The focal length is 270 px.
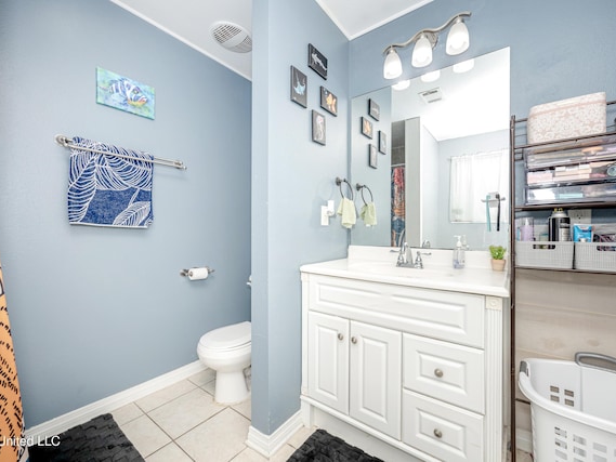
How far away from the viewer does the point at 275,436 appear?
53.0 inches

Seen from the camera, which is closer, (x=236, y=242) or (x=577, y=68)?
(x=577, y=68)

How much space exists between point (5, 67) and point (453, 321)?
7.65 feet

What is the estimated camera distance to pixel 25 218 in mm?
1376

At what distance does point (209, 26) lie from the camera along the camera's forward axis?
1.86 meters

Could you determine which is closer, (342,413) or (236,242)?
(342,413)

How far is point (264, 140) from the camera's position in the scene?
1324 mm

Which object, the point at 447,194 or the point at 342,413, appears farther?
the point at 447,194

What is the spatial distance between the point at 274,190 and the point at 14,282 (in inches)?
53.2

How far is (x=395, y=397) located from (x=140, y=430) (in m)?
1.39

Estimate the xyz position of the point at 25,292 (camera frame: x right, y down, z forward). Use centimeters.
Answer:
(-141, 31, 137)

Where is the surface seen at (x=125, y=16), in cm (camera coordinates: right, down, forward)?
(-115, -135, 171)

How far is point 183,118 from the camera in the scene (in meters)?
2.01

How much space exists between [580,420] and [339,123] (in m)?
1.82

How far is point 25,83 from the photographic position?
136 centimetres

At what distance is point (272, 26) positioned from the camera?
1325 mm

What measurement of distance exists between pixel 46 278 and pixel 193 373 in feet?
3.86

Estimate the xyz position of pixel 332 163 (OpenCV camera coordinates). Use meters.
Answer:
(0.17, -0.45, 1.82)

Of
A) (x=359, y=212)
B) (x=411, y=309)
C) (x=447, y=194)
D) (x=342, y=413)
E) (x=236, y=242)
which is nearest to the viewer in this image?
(x=411, y=309)

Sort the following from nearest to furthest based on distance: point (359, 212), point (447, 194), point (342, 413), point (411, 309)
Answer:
1. point (411, 309)
2. point (342, 413)
3. point (447, 194)
4. point (359, 212)

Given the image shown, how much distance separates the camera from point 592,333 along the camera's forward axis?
3.89 ft

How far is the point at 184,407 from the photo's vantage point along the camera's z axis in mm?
1692

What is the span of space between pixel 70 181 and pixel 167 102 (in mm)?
838
